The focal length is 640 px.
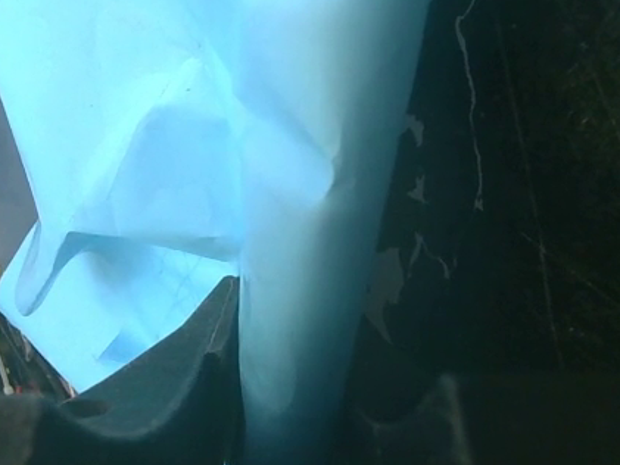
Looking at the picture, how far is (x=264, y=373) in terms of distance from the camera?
0.309 ft

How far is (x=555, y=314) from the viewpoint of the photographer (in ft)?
0.342

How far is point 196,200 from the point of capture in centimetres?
14.9

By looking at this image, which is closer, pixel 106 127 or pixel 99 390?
pixel 99 390

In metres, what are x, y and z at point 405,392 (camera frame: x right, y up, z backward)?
(0.012, -0.020, -0.080)

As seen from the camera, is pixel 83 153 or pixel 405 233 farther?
pixel 83 153

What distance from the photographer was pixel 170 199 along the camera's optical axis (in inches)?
5.94

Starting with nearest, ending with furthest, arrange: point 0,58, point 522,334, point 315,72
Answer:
1. point 315,72
2. point 522,334
3. point 0,58

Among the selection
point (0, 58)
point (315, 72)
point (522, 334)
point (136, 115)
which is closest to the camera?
point (315, 72)

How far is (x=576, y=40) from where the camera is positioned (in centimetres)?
8.7

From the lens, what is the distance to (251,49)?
0.082 meters

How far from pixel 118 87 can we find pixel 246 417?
9.1 cm

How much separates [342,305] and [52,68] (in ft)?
0.386

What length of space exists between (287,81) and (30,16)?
0.116m

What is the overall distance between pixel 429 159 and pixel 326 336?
1.60 inches

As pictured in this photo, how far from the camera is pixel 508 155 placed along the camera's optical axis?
10.1 cm

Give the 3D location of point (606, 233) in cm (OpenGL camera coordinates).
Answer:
(4.2, 0.0, -9.3)

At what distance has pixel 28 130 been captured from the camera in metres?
0.176

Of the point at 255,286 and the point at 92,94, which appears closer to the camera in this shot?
the point at 255,286

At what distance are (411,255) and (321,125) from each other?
0.052 meters

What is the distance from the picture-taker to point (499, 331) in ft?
0.376

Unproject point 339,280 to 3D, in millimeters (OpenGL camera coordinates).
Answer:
(4, -6, -88)

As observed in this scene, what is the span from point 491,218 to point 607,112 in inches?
1.06
